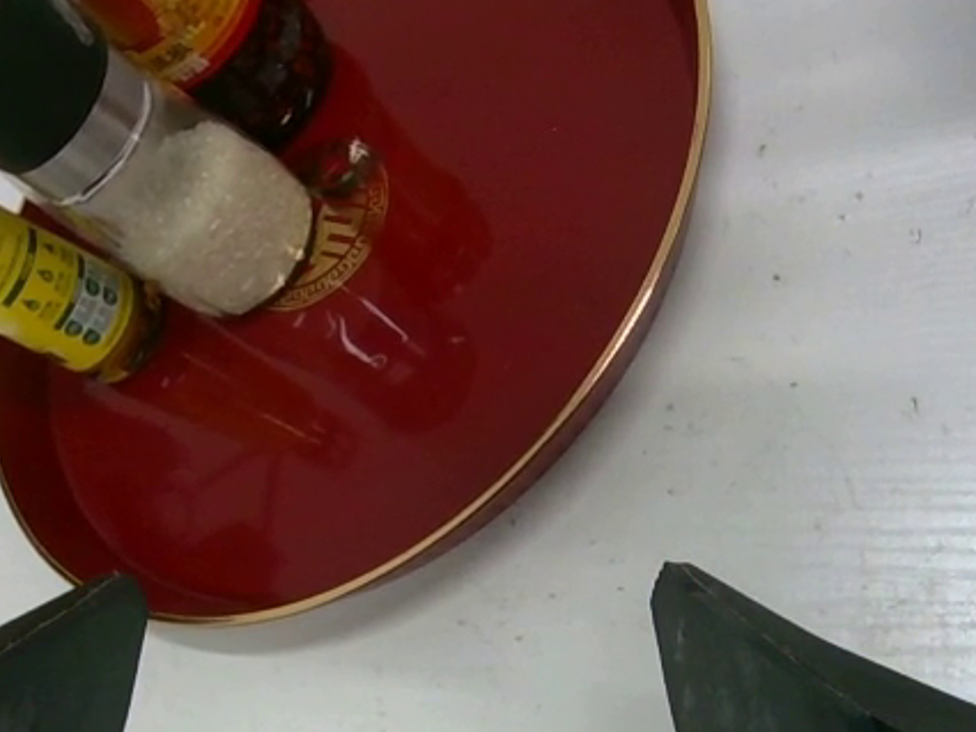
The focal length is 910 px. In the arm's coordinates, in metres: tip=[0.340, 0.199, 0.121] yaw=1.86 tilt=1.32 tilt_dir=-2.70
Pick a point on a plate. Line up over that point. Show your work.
Plate: pixel (308, 446)
Going straight down, the gripper lands at: (612, 680)
Error right in the image ≈ -0.092 m
Error up in the image ≈ 0.084 m
Image right, in the arm's axes = (cos(yaw), sin(yaw)) = (cos(1.86), sin(1.86)) = (-0.285, 0.958)
Image up, in the arm's axes = (-sin(yaw), cos(yaw)) = (-0.958, -0.285)
Move = error right × image right + error up × image up = -0.092 × (-0.285, 0.958) + 0.084 × (-0.958, -0.285) = (-0.054, -0.112) m
Target = tip + move = (0.340, 0.199) + (-0.054, -0.112) = (0.286, 0.087) m
Length of the move = √((-0.054)² + (-0.112)²) = 0.124 m
Lined up already (within 0.02 m)? 0.124 ≥ 0.02, so no
